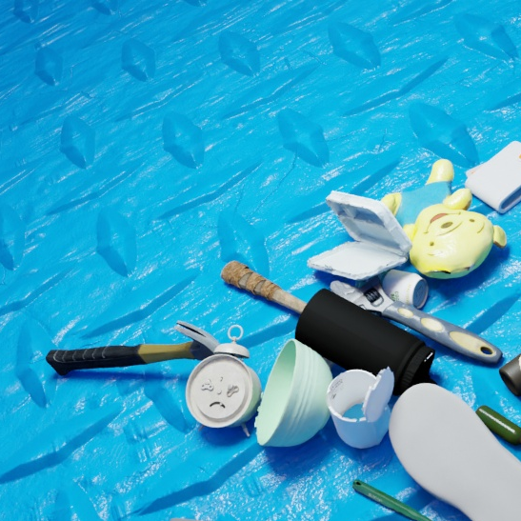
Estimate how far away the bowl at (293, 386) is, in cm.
118.6
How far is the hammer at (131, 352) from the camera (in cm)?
135.5
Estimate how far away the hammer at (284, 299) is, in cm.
136.1
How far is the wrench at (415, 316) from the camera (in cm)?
123.0
